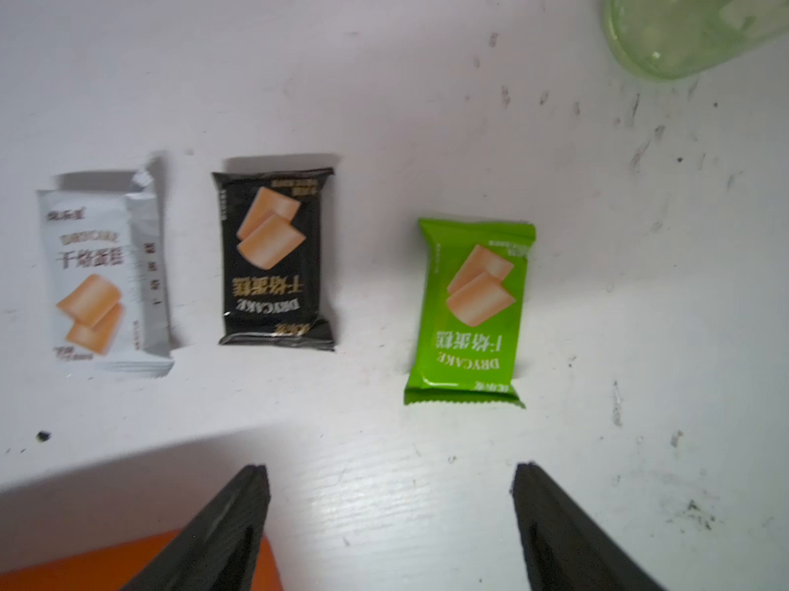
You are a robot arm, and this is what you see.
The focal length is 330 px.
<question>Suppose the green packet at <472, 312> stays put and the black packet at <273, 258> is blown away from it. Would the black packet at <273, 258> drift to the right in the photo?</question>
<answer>No.</answer>
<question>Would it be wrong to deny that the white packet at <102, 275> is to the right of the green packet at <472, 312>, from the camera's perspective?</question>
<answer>No.</answer>
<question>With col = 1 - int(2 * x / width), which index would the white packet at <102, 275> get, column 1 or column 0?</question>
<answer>Column 1.</answer>
